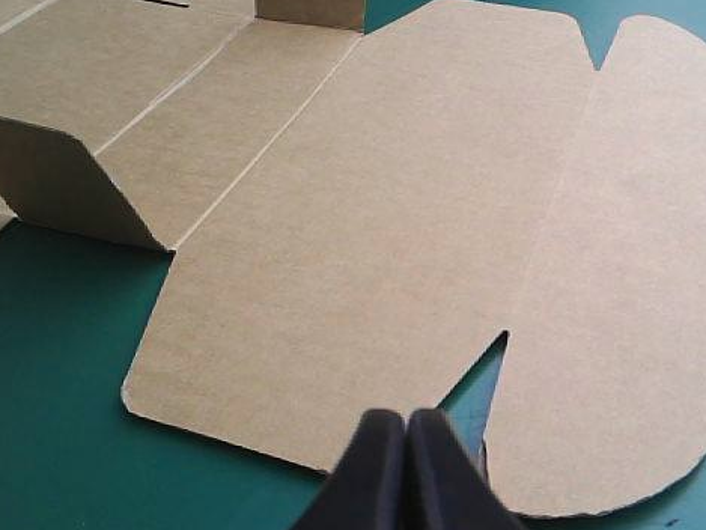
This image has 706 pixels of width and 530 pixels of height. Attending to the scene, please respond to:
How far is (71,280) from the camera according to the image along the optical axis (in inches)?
15.43

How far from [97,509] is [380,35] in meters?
0.417

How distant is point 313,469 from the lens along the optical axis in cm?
30.1

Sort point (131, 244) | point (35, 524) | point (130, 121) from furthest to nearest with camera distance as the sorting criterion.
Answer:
point (130, 121), point (131, 244), point (35, 524)

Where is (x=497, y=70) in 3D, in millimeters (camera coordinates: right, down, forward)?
(106, -143, 540)

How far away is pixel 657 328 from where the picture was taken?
1.146 ft

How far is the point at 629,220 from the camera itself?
409mm

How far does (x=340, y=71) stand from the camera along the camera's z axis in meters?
0.545

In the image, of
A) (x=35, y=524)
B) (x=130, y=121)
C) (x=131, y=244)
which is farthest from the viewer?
(x=130, y=121)

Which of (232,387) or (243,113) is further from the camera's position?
(243,113)

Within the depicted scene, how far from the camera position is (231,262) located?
39.6cm

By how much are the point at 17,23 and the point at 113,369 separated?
1.292 ft

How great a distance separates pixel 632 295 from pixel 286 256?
179 mm

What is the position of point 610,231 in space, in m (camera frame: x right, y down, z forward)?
(0.142, -0.019, 0.403)

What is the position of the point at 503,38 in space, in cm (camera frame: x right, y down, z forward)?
(11.8, -17.7, 57.8)

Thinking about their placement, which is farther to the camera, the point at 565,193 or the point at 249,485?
the point at 565,193

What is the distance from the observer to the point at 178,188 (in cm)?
44.6

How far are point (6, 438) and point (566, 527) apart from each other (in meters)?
0.230

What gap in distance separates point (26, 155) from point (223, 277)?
11.0 centimetres

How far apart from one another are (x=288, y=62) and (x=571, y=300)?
30.1 centimetres

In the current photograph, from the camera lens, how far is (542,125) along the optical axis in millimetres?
485

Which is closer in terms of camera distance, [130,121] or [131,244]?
[131,244]

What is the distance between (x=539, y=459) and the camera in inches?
11.77
